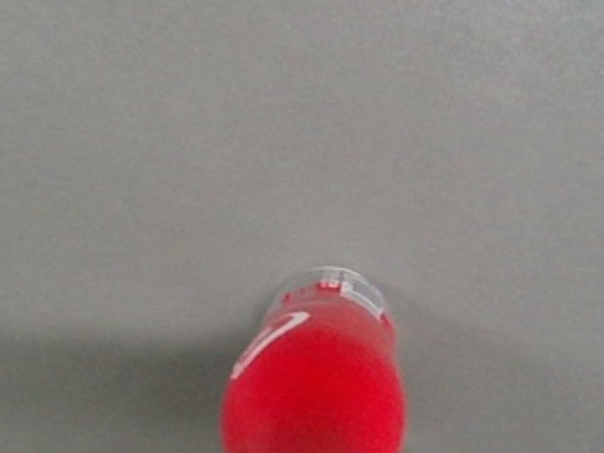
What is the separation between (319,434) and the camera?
6.15 inches

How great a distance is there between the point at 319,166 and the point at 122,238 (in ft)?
0.282

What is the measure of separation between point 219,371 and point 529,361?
0.130 meters

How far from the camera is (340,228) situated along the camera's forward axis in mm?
302

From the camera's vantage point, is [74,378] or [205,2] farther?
[74,378]

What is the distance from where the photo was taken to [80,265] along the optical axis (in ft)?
1.017

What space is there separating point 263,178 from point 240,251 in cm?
3.1

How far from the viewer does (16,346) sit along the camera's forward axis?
31.6 centimetres

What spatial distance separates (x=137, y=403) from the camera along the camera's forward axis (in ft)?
1.036

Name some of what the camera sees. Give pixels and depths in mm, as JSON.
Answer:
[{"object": "bottle", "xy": [311, 438], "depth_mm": 154}]

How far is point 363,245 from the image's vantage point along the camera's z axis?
302 mm

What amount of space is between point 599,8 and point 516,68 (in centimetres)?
3.8

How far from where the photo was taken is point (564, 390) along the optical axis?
30.5 centimetres

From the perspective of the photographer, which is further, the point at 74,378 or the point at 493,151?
the point at 74,378

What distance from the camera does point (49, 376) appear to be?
31.7 centimetres

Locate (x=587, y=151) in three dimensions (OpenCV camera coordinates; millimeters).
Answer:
(113, -29, 294)

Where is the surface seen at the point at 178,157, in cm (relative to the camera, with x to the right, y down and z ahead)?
(-4.9, -2.7, 30.3)
